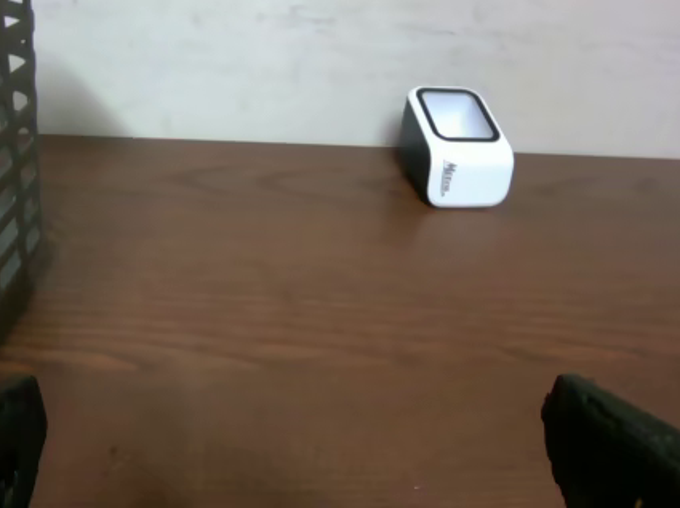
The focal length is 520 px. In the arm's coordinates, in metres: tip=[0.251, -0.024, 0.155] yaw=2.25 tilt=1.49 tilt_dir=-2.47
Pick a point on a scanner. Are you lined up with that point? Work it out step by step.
Scanner: pixel (460, 147)
Where the gripper would land, going straight down: below the picture
Gap right in the picture: about 0.170 m
Gap up in the picture: about 0.396 m
Picture right, in the arm's axes = (cos(yaw), sin(yaw)) = (cos(2.25), sin(2.25)) = (-0.628, 0.778)
Picture up, in the arm's axes = (-sin(yaw), cos(yaw)) = (-0.778, -0.628)
Move = gap right * picture right + gap up * picture up = 0.170 * (-0.628, 0.778) + 0.396 * (-0.778, -0.628) = (-0.415, -0.116) m
New position = tip + move = (0.251, -0.024) + (-0.415, -0.116) = (-0.164, -0.140) m
Length of the move = sqrt((-0.415)^2 + (-0.116)^2) = 0.431 m
Lined up (within 0.02 m)? 0.431 >= 0.02, so no
